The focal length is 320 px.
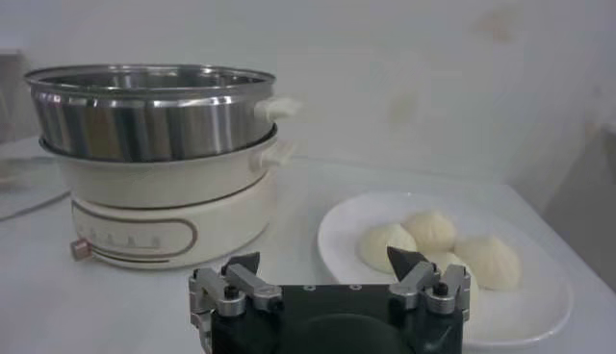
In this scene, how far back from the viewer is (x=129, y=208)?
348 mm

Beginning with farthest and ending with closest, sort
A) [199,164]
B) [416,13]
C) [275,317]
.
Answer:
[416,13], [199,164], [275,317]

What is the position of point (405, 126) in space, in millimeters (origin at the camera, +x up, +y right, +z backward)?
(127, 215, -715)

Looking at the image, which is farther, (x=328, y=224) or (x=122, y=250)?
(x=328, y=224)

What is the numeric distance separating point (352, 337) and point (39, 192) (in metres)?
0.651

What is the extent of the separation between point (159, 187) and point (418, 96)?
561mm

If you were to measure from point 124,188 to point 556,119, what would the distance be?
79.7cm

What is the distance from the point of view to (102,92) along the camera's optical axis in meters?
0.296

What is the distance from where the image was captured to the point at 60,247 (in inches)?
16.66

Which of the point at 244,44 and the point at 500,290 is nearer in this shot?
the point at 500,290

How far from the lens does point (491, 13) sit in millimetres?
608

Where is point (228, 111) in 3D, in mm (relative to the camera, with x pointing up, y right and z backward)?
(79, -90, -350)

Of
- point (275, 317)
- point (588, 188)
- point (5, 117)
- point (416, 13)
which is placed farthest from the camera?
point (5, 117)

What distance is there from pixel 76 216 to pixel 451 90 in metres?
0.693

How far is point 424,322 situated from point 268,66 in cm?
69.9

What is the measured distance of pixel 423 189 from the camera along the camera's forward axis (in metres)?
0.675

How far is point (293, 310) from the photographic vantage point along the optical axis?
5.87 inches

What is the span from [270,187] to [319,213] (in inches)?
4.53

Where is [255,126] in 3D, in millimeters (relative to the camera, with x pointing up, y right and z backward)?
(70, -68, -392)

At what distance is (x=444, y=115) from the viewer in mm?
692

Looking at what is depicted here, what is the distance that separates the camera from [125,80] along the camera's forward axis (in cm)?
51.5

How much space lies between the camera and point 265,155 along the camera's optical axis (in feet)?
1.325

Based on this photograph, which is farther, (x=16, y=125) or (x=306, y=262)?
(x=16, y=125)
